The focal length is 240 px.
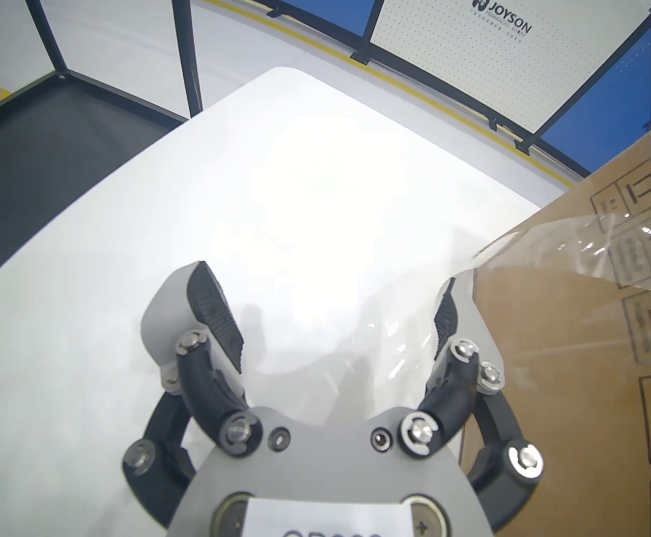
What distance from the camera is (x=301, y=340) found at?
6.37 inches

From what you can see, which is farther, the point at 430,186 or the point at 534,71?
the point at 534,71

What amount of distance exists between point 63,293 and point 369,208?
230 mm

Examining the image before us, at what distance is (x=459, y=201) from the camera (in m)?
0.277

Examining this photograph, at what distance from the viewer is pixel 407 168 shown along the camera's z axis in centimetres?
27.8

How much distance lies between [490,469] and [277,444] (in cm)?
5.8

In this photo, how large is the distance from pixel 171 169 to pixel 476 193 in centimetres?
32.3

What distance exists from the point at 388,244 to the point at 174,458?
19.6cm

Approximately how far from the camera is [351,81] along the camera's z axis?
63.28 inches

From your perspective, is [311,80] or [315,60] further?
[315,60]

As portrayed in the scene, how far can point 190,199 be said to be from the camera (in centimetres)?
18.4

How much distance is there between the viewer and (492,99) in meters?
1.729

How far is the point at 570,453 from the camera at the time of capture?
0.312 ft

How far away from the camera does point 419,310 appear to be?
197 millimetres

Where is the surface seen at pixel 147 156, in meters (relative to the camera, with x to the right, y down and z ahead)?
(-0.149, -0.090, 0.188)

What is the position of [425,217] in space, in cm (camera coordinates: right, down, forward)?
(9.5, -5.2, 24.9)

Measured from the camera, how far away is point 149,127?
1.520 ft

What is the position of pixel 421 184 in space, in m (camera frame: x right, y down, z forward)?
(0.100, -0.094, 0.271)

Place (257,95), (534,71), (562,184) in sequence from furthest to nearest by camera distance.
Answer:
(562,184), (534,71), (257,95)

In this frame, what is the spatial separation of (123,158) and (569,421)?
0.640 m

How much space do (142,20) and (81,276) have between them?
2088 mm

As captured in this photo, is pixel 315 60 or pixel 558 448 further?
pixel 315 60

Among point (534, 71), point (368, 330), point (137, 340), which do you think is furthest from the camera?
point (534, 71)
